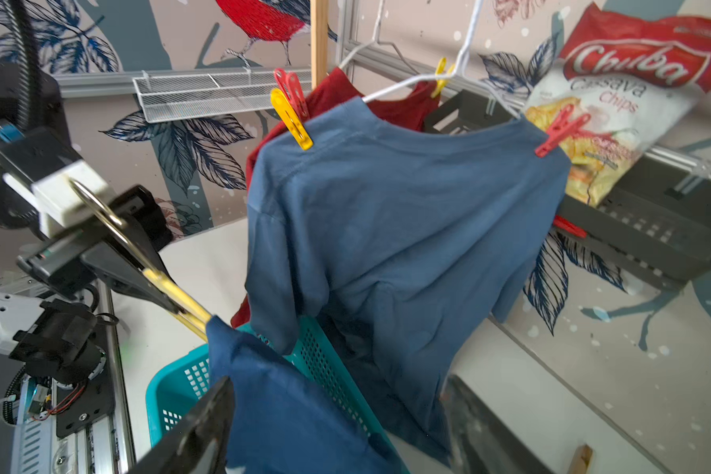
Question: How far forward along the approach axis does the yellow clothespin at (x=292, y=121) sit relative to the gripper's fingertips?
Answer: Approximately 8.5 in.

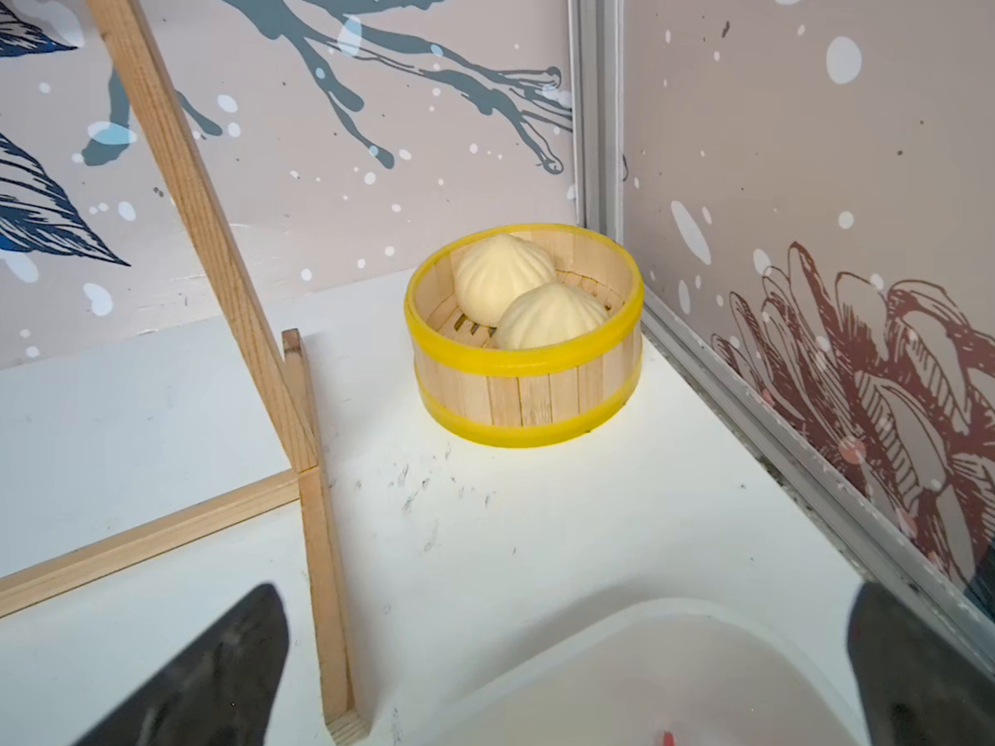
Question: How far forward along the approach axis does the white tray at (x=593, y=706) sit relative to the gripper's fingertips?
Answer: Approximately 2.2 in.

